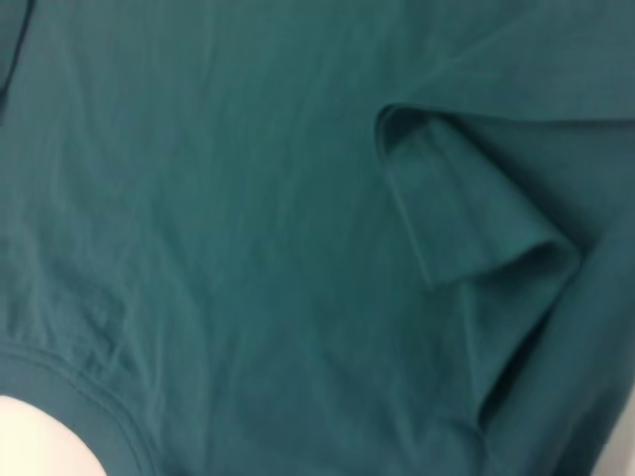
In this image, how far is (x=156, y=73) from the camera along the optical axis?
31.9cm

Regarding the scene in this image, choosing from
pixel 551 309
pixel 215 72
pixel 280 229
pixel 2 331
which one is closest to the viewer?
pixel 551 309

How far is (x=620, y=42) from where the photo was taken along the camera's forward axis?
190 mm

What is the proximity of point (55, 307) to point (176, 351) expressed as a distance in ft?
0.301

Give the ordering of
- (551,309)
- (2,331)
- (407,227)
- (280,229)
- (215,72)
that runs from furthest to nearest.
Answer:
1. (2,331)
2. (215,72)
3. (280,229)
4. (407,227)
5. (551,309)

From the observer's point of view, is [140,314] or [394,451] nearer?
[394,451]

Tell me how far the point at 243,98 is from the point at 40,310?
163 mm

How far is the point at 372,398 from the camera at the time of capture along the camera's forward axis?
0.726 ft

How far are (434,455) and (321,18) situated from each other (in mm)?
187

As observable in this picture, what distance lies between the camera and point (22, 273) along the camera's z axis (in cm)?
34.4

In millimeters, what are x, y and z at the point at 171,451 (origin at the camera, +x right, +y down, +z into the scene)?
(-67, 93, 266)

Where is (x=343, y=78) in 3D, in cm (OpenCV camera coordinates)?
(0.8, -6.9, 25.6)

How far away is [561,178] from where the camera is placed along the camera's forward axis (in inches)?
7.80

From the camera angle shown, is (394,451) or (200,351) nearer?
(394,451)

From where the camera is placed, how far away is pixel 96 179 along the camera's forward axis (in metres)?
0.326

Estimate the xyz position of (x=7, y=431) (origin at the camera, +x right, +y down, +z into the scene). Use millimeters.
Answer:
(-170, 103, 325)

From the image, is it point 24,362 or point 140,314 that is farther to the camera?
point 24,362

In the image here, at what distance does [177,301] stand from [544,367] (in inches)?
6.45

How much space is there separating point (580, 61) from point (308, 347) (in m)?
0.141

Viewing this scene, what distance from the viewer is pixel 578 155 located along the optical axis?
0.197 meters

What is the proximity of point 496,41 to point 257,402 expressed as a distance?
16.6cm

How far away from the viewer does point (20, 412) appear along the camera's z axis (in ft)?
1.061

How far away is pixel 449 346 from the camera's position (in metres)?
0.210
